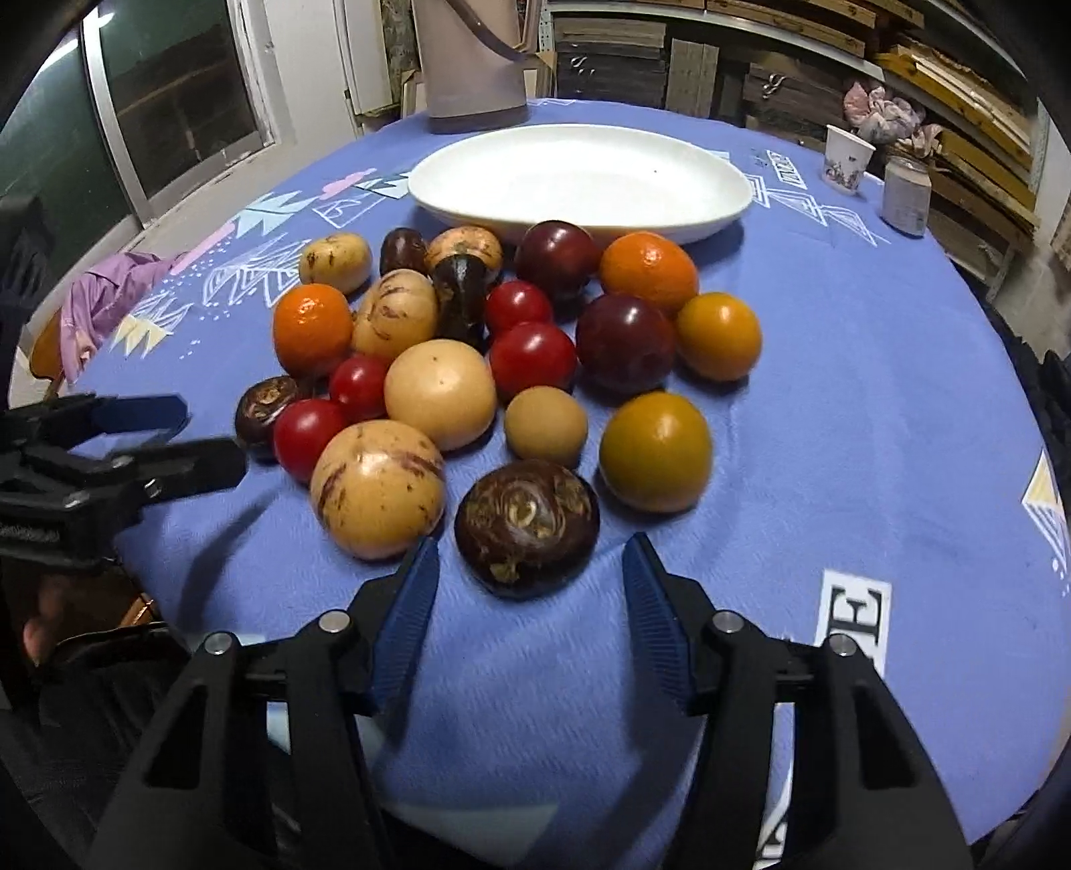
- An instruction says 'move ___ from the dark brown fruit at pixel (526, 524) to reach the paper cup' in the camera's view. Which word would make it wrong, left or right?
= left
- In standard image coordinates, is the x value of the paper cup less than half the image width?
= no
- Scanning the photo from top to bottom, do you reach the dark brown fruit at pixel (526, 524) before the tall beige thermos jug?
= no
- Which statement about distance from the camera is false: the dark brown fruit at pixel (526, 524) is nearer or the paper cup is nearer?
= the paper cup is nearer
